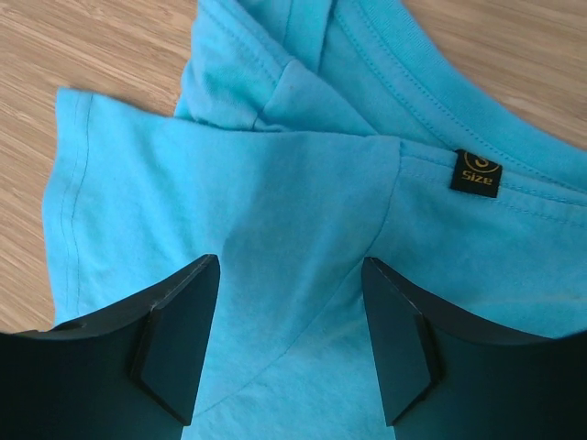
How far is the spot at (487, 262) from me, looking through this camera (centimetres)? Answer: 13.7 cm
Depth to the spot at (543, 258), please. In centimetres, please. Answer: 13.2 cm
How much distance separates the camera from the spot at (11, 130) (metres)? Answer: 0.207 m
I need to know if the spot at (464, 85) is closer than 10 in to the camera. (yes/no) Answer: yes
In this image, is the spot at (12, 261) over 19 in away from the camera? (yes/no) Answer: no
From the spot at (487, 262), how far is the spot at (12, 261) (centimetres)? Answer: 26.5 cm
